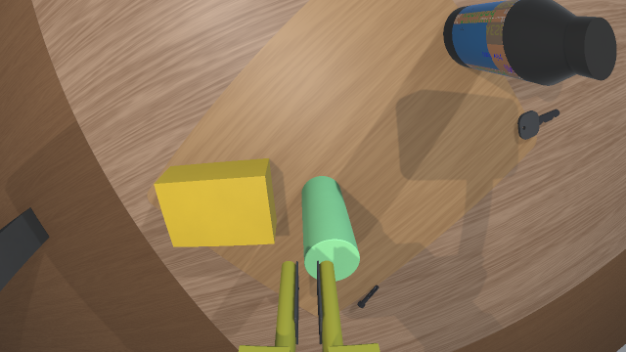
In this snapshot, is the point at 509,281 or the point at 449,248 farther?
the point at 509,281

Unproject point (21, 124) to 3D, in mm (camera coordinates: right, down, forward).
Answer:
(-1110, -195, 777)

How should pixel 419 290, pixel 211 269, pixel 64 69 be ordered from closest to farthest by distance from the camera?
pixel 64 69 → pixel 211 269 → pixel 419 290

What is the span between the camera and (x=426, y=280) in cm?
30.5

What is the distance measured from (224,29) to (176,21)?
0.039 m

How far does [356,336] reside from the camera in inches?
13.32

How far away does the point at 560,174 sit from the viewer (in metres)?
0.262

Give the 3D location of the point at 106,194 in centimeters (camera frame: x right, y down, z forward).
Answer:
(-73.2, 6.4, 91.3)

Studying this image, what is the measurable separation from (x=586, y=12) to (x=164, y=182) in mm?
420

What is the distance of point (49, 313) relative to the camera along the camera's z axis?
120.1 centimetres

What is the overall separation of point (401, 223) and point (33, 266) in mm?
1747

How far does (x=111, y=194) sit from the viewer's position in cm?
91.4

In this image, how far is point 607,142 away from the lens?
24.9cm

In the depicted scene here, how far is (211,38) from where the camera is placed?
0.652 ft

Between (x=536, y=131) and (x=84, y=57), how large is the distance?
40.9 centimetres

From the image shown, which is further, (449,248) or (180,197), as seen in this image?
(449,248)

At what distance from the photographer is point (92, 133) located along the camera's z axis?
0.220 metres
